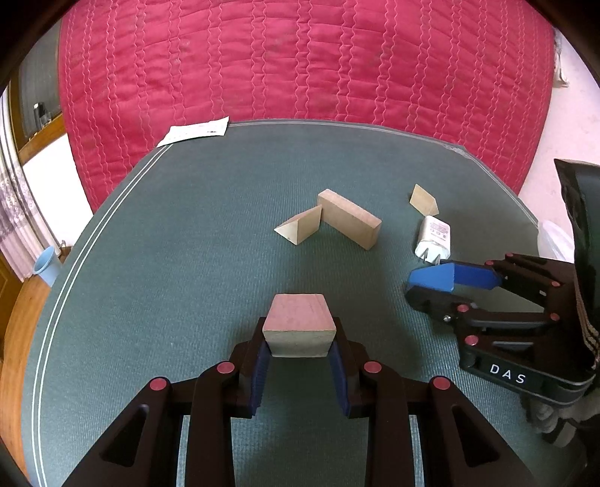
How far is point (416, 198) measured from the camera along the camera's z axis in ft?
0.768

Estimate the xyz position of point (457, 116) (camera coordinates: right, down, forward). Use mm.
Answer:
(451, -429, 456)

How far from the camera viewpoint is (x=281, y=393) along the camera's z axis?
0.116 meters

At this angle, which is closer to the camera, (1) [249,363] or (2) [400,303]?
(1) [249,363]

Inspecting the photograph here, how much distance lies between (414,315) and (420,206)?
14.1 cm

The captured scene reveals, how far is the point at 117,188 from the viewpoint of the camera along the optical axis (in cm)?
25.5

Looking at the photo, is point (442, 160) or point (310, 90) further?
point (310, 90)

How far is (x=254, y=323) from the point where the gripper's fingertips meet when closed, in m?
0.034

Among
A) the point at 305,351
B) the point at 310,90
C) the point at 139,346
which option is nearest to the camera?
the point at 305,351

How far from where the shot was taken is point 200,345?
0.132 meters

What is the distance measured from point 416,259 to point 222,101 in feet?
1.723

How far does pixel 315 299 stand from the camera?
123 mm

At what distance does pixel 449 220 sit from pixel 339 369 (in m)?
0.241

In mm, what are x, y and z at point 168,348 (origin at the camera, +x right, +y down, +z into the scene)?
(-88, 56, 127)

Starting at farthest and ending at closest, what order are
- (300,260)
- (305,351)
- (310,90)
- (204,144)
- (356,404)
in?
(310,90)
(204,144)
(300,260)
(305,351)
(356,404)

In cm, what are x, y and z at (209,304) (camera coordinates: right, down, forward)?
(-6.5, 2.8, 15.2)

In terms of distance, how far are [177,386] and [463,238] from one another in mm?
280

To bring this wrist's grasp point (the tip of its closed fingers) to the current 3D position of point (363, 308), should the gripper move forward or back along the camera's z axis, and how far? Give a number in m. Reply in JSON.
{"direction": "forward", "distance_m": 0.025}

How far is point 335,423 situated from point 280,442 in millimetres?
32

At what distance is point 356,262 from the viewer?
18.3 cm

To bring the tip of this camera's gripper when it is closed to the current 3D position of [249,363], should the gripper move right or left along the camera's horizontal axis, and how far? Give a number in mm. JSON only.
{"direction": "left", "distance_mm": 20}

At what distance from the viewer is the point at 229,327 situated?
141 millimetres

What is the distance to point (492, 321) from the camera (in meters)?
0.087

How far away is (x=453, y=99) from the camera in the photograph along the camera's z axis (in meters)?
0.421

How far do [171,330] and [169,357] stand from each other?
20 mm

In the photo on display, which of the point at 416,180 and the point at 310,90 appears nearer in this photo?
the point at 416,180

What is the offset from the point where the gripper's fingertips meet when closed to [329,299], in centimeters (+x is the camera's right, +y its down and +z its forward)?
(2.0, -1.0, 2.9)
